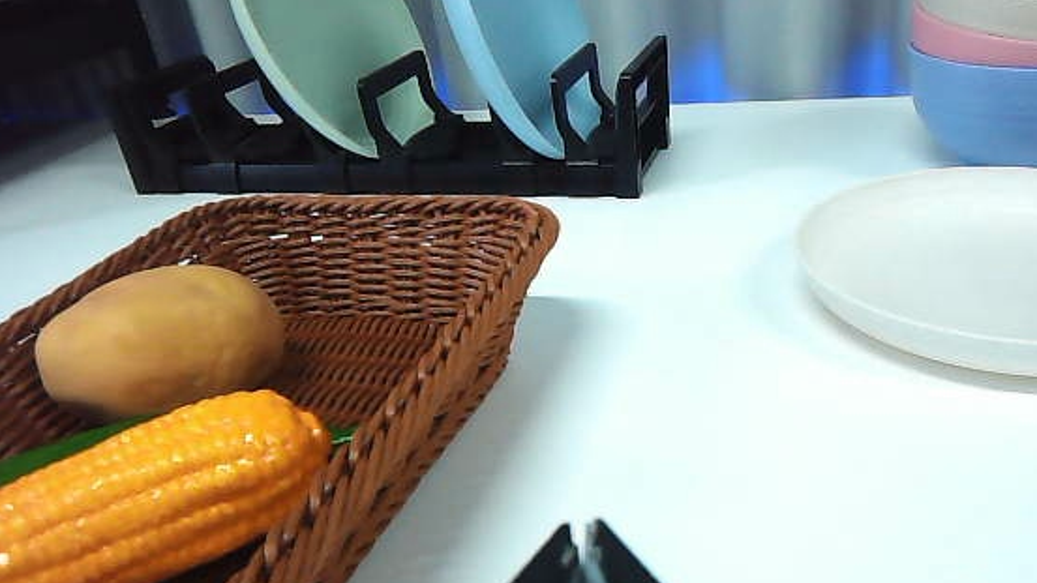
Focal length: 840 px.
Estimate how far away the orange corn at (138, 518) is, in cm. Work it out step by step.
Physical span ≈ 4.4 cm
Endpoints: (105, 441), (165, 578)
Span in pixels = √((165 − 105)² + (578 − 441)²) = 150 px
Distance from the camera = focal length × physical span / span in pixels = 840 × 4.4 / 150 = 24.6 cm
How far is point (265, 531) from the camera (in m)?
0.26
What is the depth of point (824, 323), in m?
0.40
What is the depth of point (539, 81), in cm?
58.5
